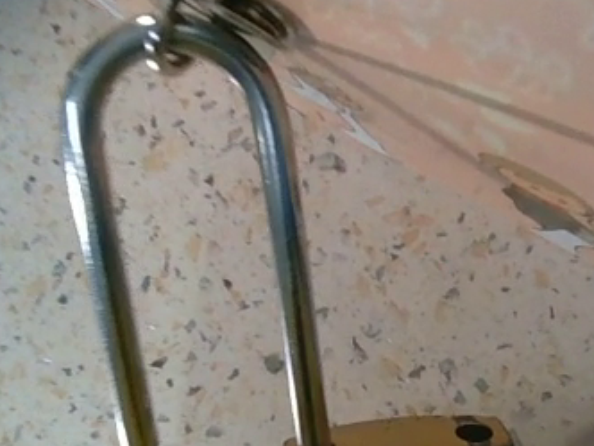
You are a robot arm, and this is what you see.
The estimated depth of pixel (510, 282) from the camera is 10.9cm.
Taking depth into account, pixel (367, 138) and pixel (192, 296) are 4.4cm apart.
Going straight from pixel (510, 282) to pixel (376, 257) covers 2.3cm.
